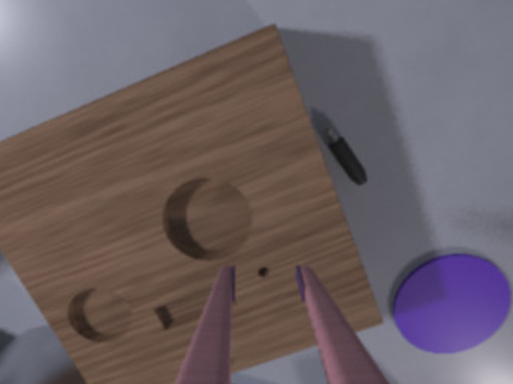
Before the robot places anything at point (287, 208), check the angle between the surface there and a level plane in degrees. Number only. 0
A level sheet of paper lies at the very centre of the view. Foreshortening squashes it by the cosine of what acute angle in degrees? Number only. 21
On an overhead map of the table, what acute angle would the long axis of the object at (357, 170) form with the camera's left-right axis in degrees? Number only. 55
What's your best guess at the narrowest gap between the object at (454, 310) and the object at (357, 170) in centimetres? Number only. 8.9
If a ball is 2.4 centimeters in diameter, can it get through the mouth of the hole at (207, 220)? yes
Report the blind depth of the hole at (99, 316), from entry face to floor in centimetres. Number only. 0.8
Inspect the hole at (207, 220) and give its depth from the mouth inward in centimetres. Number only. 1.3
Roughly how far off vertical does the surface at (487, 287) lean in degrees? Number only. 90
